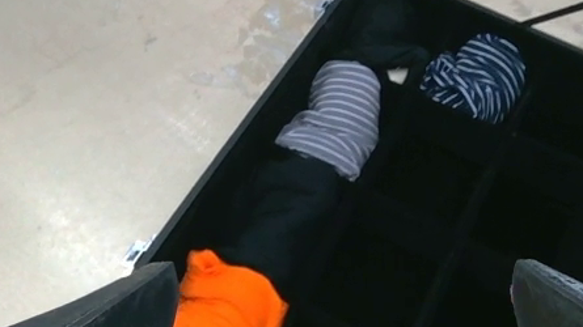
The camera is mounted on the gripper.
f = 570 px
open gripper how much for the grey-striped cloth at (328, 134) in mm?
57

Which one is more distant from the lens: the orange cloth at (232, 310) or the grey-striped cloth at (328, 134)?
grey-striped cloth

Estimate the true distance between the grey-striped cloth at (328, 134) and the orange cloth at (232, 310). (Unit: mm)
131

